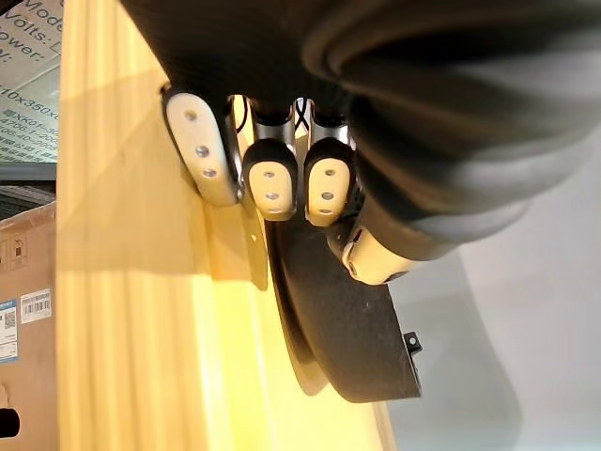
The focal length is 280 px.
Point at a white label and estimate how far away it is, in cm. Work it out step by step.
Position in the image: (36, 305)
Edge pixels: (32, 293), (39, 319)
Size in the image = √((39 − 32)² + (319 − 293)²) = 27 px
Actual size ≈ 2.6 cm
Distance = focal length × actual size / size in the image = 280 × 2.6 / 27 = 27.0 cm
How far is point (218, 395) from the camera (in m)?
0.09
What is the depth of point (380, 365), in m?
0.12
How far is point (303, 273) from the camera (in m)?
0.12
